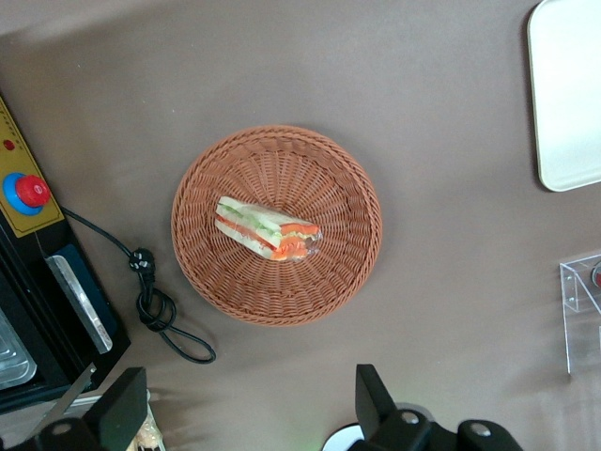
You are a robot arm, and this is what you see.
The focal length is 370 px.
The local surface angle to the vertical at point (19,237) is 4°.
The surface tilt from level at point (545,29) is 1°.
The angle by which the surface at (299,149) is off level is 59°.
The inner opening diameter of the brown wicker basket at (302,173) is 0.273 m.
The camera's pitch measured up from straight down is 16°.
